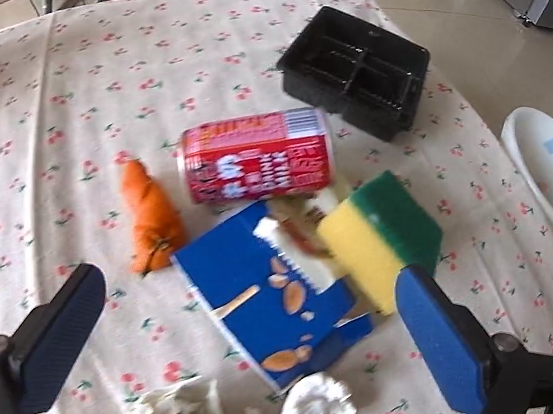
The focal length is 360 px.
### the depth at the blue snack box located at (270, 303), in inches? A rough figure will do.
7

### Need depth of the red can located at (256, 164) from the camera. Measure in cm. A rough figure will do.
20

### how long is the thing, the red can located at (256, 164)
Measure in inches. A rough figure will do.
3

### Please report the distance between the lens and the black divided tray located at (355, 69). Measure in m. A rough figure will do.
0.28

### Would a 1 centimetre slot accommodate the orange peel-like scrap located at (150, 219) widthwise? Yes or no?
no

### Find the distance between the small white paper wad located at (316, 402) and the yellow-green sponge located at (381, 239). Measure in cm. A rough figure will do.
9

